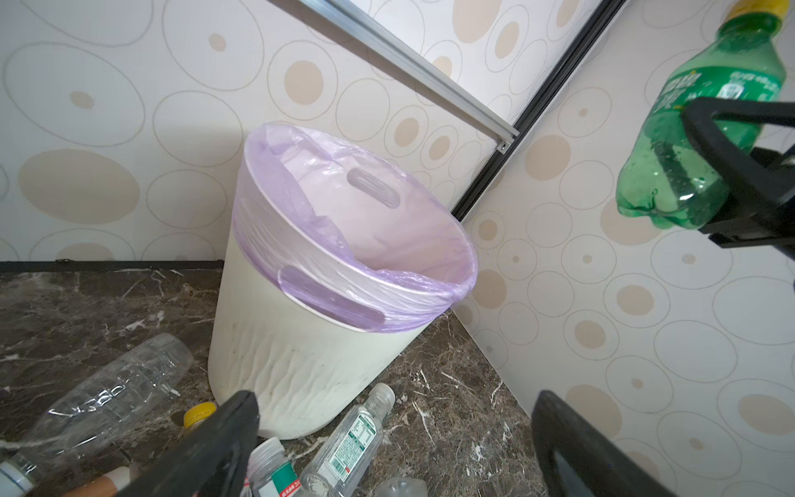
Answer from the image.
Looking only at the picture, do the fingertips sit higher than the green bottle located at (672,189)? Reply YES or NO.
NO.
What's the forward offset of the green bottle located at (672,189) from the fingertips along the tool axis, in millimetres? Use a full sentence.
In the pointing direction, the distance still to close between the jaws and the green bottle located at (672,189) is 125 mm.
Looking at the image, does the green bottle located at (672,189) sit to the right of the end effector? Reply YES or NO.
YES
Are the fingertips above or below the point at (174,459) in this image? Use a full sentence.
In the image, the fingertips are above the point at (174,459).
